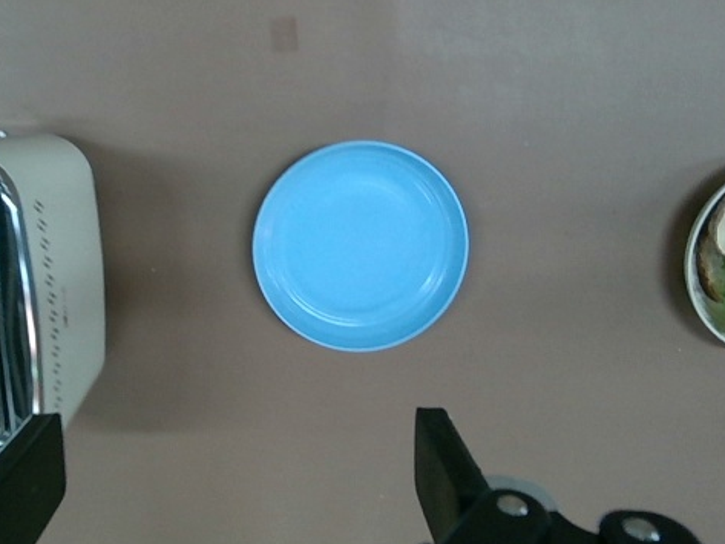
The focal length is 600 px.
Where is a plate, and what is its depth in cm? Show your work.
Pixel: (359, 239)
Opposite edges: (253, 245), (468, 245)
Span in pixels = 468 - 253 = 215 px
Actual span: about 20.0 cm
Depth = focal length * actual span / span in pixels = 600 * 20.0 / 215 = 55.8 cm
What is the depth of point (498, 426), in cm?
60.3
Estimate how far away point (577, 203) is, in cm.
56.7
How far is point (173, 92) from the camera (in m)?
0.54
